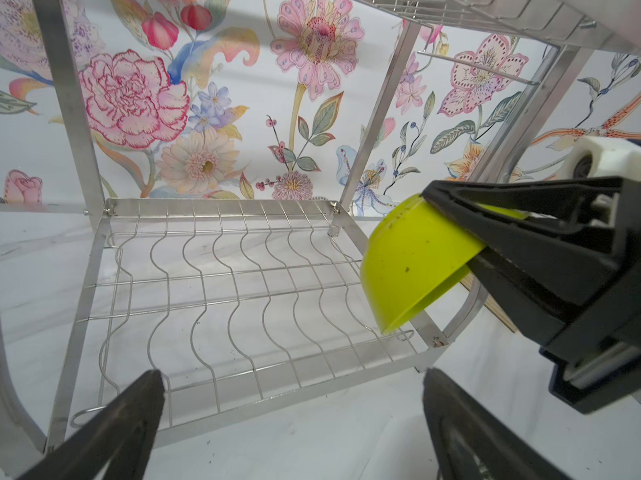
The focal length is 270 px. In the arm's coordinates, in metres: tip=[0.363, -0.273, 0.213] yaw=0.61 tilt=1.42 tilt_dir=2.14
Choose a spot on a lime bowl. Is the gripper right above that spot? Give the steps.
Lime bowl: pixel (412, 266)
Where the gripper would land: below the image
Gap right in the image ≈ 0.062 m
Gap up in the image ≈ 0.059 m
Image right, in the arm's axes = (cos(yaw), sin(yaw)) = (cos(0.61), sin(0.61)) = (0.820, 0.573)
Image up, in the arm's axes = (-sin(yaw), cos(yaw)) = (-0.573, 0.820)
Move = gap right × image right + gap up × image up = 0.062 × (0.820, 0.573) + 0.059 × (-0.573, 0.820) = (0.017, 0.084) m
New position = tip + move = (0.363, -0.273) + (0.017, 0.084) = (0.380, -0.189) m
Distance to move = √(0.017² + 0.084²) = 0.086 m
Lined up (within 0.02 m)? 0.086 ≥ 0.02, so no
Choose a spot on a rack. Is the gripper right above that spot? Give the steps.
Rack: pixel (224, 291)
Where the gripper would land: below the image
Gap right in the image ≈ -0.047 m
Gap up in the image ≈ 0.214 m
Image right, in the arm's axes = (cos(yaw), sin(yaw)) = (cos(0.61), sin(0.61)) = (0.820, 0.573)
Image up, in the arm's axes = (-sin(yaw), cos(yaw)) = (-0.573, 0.820)
Move = gap right × image right + gap up × image up = -0.047 × (0.820, 0.573) + 0.214 × (-0.573, 0.820) = (-0.161, 0.149) m
New position = tip + move = (0.363, -0.273) + (-0.161, 0.149) = (0.202, -0.124) m
Distance to move = √((-0.161)² + 0.149²) = 0.219 m
Lined up (within 0.02 m)? 0.219 ≥ 0.02, so no
